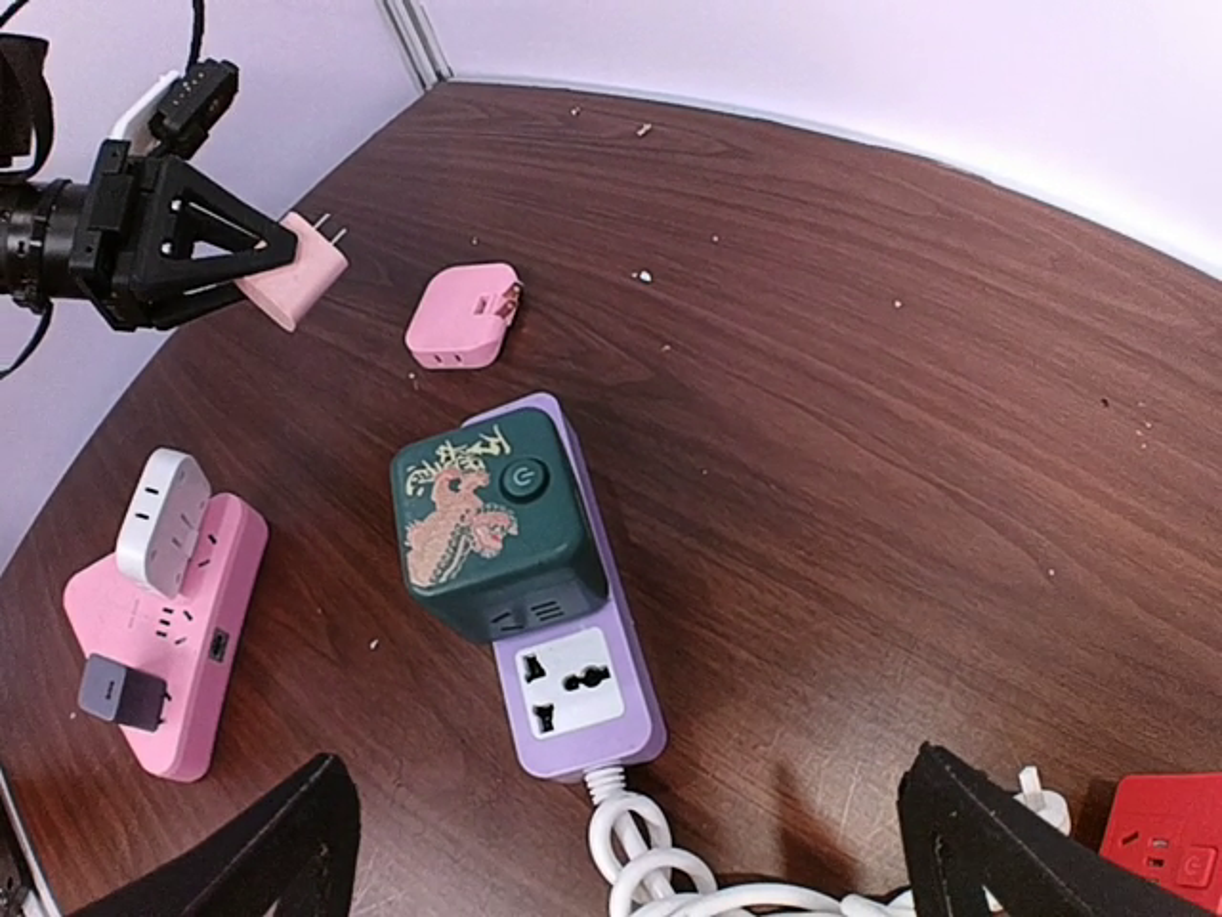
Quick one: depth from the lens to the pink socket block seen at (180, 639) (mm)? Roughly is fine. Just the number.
258

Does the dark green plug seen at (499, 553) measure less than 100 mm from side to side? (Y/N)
Y.

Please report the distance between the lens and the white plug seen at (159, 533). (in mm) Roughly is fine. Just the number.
238

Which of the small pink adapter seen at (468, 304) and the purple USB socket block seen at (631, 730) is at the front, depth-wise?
purple USB socket block

